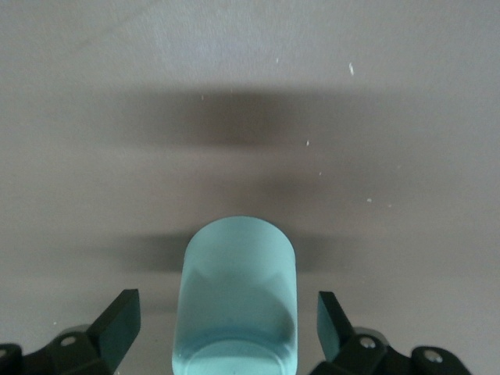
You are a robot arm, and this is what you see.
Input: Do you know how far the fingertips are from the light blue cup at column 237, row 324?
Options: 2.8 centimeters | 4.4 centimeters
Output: 4.4 centimeters
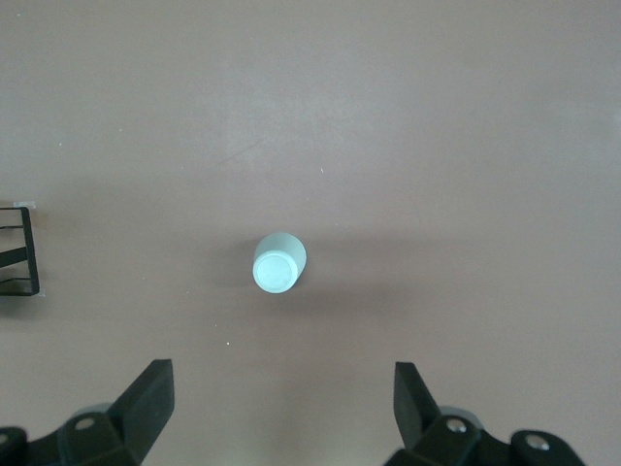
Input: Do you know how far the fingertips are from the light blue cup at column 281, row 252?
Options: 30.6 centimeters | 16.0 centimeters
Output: 30.6 centimeters
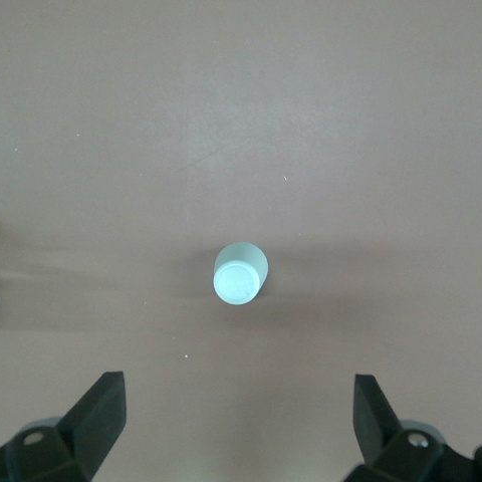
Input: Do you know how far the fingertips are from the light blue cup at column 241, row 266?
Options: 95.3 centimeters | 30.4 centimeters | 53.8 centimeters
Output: 30.4 centimeters
